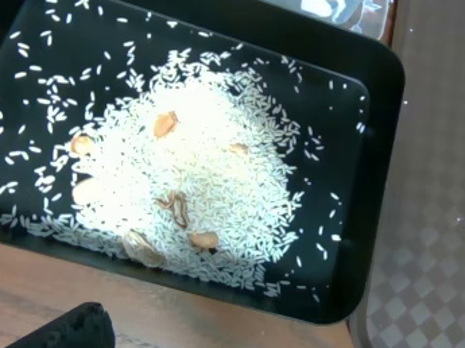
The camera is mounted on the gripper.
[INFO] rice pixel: (x=202, y=182)
